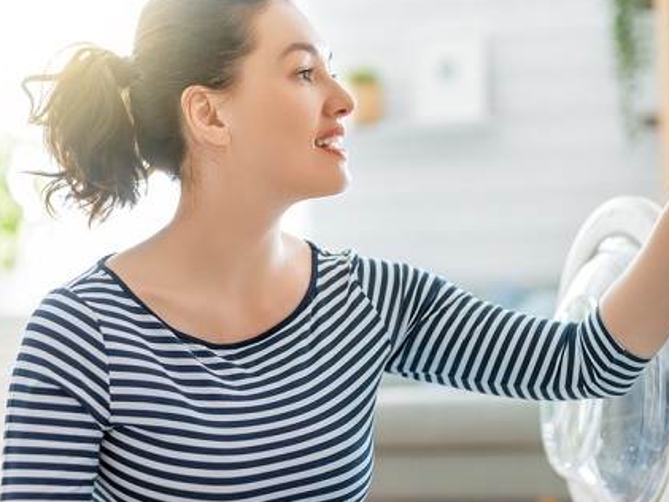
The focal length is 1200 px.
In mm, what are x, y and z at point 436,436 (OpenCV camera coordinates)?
(260, 473, 3056)

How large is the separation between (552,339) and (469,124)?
2.72 meters

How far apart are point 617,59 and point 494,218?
67 cm

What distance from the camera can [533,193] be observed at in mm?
4053

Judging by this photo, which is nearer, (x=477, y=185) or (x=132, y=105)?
(x=132, y=105)

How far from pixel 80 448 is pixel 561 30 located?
3.17 m

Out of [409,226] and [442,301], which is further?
[409,226]

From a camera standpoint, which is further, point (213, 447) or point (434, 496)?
point (434, 496)

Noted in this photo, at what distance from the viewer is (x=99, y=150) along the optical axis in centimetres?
137

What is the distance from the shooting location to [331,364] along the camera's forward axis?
1.33m

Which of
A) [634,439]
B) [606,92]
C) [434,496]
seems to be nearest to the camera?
[634,439]

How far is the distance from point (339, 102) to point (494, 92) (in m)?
2.82

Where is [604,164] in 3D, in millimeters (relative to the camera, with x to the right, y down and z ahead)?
(907, -291, 3992)

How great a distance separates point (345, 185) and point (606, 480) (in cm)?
55

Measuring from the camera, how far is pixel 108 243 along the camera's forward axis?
14.9 ft

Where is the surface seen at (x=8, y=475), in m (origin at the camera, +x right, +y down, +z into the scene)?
(-0.32, 0.22, 1.19)

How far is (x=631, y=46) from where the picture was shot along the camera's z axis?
3.76m

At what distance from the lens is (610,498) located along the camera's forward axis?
1534 millimetres

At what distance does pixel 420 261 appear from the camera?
4179 mm

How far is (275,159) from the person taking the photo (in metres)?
1.33

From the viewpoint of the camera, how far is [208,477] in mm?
1228

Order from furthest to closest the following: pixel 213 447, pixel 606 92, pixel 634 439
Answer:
pixel 606 92 → pixel 634 439 → pixel 213 447

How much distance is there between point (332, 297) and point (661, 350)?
0.40 m
